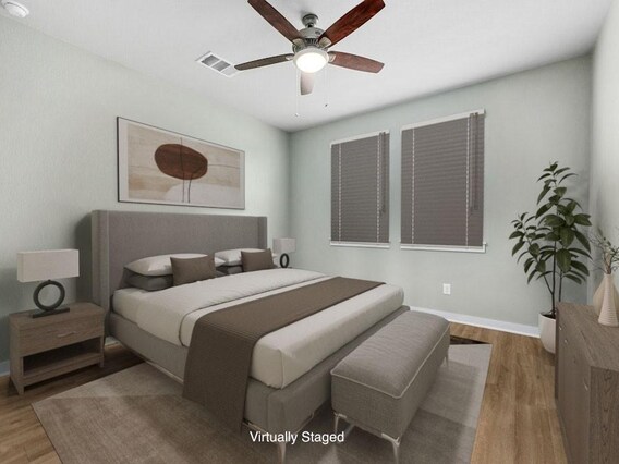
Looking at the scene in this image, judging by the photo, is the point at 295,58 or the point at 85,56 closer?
the point at 295,58

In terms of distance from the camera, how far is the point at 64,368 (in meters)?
2.21

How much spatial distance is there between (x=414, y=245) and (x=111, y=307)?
360cm

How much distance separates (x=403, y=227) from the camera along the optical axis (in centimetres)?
413

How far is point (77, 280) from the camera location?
9.15 ft

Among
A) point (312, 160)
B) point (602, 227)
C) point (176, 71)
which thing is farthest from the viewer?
point (312, 160)

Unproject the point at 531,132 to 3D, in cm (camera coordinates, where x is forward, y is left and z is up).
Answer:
(333, -241, 109)

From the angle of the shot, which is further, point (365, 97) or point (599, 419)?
point (365, 97)

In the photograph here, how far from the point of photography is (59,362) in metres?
2.24

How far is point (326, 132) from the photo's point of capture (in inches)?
192

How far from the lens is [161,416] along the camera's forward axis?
6.07 ft

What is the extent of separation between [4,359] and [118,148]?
6.91 ft

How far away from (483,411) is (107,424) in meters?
2.40

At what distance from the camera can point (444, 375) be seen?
8.09 ft

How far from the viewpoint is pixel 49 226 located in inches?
100

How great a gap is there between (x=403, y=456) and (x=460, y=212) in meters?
2.89

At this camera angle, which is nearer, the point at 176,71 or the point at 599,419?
the point at 599,419

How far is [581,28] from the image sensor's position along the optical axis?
2.64 meters

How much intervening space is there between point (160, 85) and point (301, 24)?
6.25ft

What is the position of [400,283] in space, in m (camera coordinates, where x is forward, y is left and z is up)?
(4.21, -1.27, -0.73)

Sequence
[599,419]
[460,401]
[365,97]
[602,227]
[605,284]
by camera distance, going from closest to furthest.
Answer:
[599,419] < [605,284] < [460,401] < [602,227] < [365,97]

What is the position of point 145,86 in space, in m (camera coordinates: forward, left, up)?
(3.23, 1.85, 1.63)

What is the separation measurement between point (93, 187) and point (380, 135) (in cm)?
362
